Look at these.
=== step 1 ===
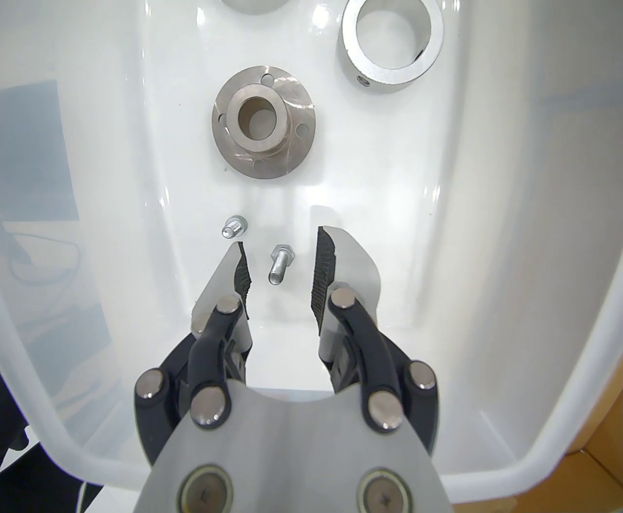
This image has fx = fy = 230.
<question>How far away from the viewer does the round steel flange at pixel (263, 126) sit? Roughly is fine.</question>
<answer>116 millimetres.</answer>
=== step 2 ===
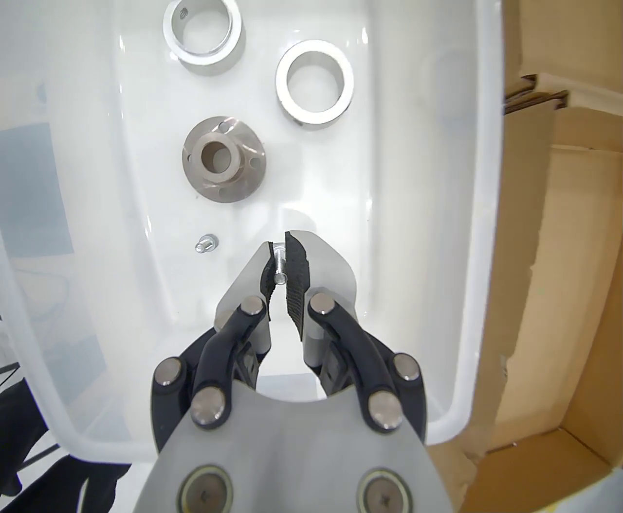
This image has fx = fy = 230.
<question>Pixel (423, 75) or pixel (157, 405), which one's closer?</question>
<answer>Pixel (157, 405).</answer>
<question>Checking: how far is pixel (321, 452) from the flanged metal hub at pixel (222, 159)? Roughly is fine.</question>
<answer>150 millimetres.</answer>
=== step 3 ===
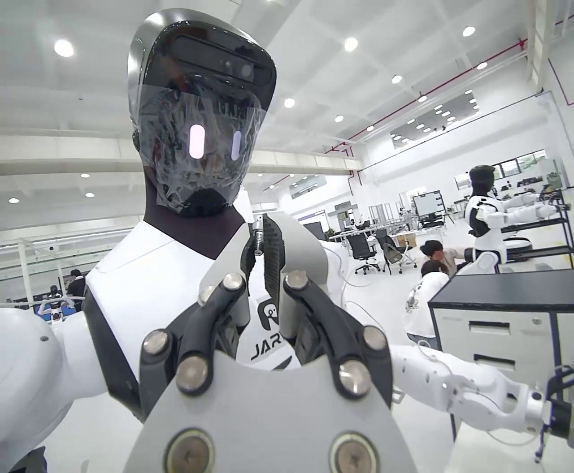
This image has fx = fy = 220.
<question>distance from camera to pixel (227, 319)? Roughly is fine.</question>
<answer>79 millimetres.</answer>
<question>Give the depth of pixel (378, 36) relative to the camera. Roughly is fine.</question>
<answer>3374 millimetres.</answer>
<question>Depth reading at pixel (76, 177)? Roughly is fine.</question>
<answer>4468 millimetres.</answer>
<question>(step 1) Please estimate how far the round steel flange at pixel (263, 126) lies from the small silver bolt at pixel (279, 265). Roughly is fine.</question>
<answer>77 millimetres.</answer>
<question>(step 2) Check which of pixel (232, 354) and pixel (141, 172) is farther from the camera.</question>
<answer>Pixel (141, 172).</answer>
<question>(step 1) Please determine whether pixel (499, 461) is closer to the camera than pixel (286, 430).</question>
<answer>No.</answer>
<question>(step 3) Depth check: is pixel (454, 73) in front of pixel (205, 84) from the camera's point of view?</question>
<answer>No.</answer>
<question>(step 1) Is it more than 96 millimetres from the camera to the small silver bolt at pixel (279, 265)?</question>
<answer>Yes.</answer>
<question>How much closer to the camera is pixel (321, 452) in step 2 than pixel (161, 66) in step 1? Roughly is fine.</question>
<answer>74 millimetres.</answer>
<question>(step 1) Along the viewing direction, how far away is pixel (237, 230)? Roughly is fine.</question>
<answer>141 millimetres.</answer>
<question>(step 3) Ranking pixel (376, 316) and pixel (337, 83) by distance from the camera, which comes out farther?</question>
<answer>Pixel (337, 83).</answer>
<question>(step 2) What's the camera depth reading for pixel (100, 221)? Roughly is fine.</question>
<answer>156 millimetres.</answer>
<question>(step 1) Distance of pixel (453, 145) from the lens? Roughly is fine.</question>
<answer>131 millimetres.</answer>
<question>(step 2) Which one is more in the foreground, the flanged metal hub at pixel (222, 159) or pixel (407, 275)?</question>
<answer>The flanged metal hub at pixel (222, 159).</answer>
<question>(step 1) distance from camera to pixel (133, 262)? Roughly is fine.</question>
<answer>158 millimetres.</answer>
